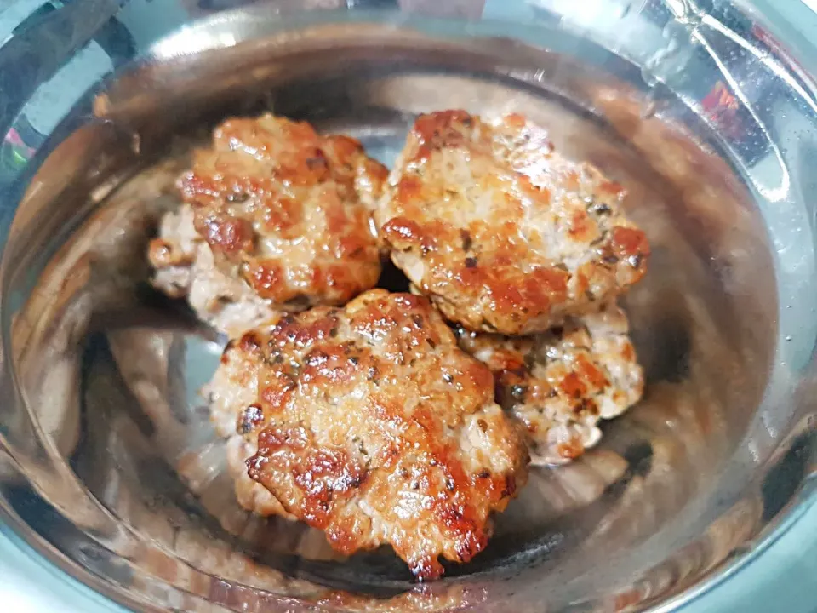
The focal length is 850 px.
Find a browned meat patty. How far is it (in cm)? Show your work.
Location: (374, 427)
Edge pixels: (236, 340), (501, 509)
Size in the image = sqrt((501 - 236)**2 + (509 - 340)**2) = 314 px
True size ~ 8.0 cm
Distance = focal length * true size / size in the image = 850 * 8.0 / 314 = 21.7 cm
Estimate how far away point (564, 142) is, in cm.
28.5
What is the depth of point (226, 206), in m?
0.241
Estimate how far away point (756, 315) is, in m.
0.240
